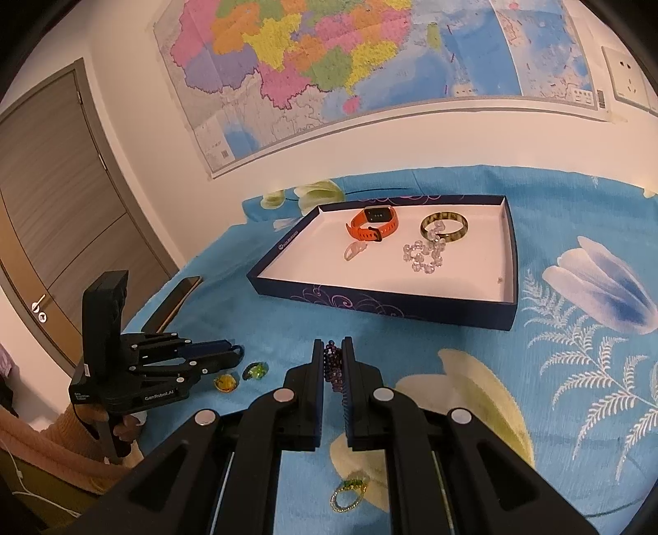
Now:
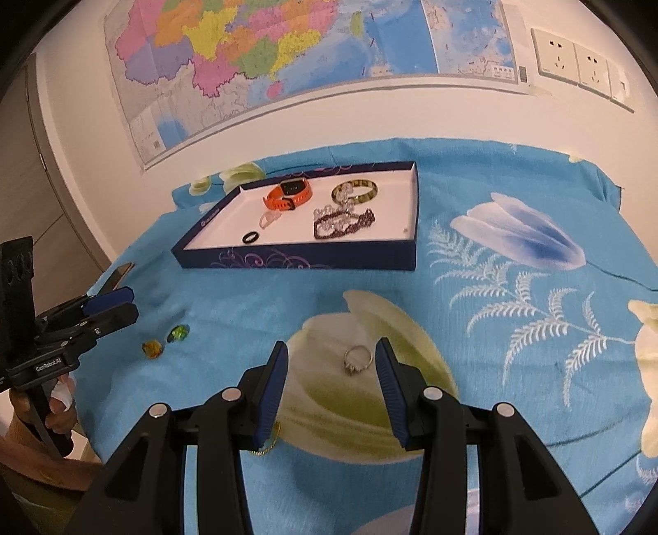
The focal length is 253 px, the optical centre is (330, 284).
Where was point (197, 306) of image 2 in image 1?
[276, 342]
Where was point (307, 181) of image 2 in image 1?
[394, 209]
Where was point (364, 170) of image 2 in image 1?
[453, 201]
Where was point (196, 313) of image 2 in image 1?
[275, 350]
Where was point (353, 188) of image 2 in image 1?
[444, 223]
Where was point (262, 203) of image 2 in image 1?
[345, 229]
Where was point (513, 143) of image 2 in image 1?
[594, 176]
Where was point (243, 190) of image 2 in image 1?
[322, 212]
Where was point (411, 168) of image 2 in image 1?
[502, 203]
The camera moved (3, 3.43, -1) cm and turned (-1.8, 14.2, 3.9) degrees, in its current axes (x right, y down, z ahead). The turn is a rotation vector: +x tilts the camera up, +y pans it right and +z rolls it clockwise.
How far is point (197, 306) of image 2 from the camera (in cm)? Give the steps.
Match in image 1: (276, 342)
Lens distortion: too large to triangulate
Estimated depth ≈ 23.8 cm
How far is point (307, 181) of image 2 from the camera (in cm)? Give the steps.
Match in image 1: (394, 209)
Lens distortion: too large to triangulate
Estimated depth ≈ 34.7 cm
